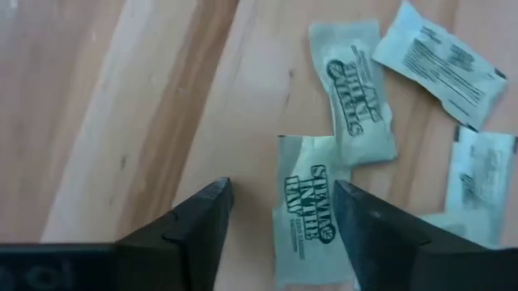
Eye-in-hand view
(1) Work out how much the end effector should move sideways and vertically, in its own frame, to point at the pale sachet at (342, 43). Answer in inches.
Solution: 0.9 inches to the right, 2.3 inches up
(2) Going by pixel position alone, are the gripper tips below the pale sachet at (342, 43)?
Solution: yes
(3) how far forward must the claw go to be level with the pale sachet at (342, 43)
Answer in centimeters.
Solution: 2.0 centimeters
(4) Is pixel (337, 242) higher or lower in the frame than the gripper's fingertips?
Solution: lower
